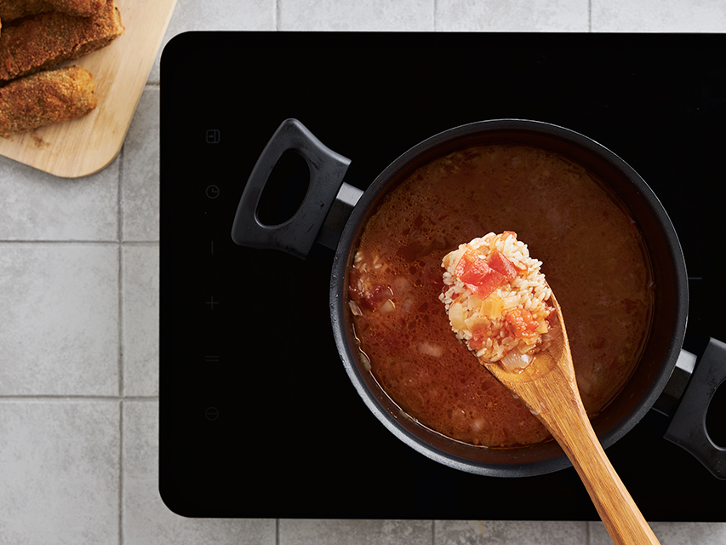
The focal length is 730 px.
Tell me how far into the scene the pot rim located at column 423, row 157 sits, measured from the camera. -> About 388 mm.
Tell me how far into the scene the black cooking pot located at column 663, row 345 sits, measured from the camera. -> About 390 mm.
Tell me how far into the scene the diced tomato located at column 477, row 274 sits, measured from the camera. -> About 365 mm.
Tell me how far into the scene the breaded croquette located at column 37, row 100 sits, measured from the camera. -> About 474 mm.
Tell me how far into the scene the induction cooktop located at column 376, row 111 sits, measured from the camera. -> About 448 mm.
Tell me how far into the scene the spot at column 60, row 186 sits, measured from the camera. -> About 499 mm.
